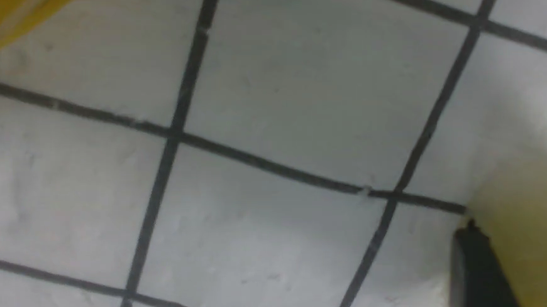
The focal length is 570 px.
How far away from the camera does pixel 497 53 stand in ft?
0.360

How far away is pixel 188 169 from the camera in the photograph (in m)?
0.119

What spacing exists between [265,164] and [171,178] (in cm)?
1.9

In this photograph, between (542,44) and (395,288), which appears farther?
(395,288)

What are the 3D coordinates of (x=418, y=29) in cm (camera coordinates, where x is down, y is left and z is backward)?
(-2.4, -2.8, -10.7)

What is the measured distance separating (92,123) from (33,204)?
2.2 centimetres

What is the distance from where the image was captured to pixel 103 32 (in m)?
0.107

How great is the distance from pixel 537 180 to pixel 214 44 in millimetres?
73

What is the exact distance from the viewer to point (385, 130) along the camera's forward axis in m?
0.116

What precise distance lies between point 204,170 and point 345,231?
1.34 inches

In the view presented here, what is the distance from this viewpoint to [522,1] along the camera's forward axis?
0.346ft

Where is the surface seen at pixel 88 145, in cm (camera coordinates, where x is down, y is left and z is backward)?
(-0.2, 3.6, -11.6)

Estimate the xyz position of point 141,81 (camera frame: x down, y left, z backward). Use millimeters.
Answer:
(-14, 25, -111)

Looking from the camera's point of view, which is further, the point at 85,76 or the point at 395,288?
the point at 395,288

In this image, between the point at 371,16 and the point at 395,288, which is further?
the point at 395,288

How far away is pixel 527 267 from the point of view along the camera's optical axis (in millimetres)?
117

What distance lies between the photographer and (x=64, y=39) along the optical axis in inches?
4.23

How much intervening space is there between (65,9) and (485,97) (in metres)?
0.082

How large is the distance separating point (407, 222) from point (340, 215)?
1.5cm

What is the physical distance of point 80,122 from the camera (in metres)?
0.114

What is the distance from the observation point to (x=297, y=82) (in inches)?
4.39
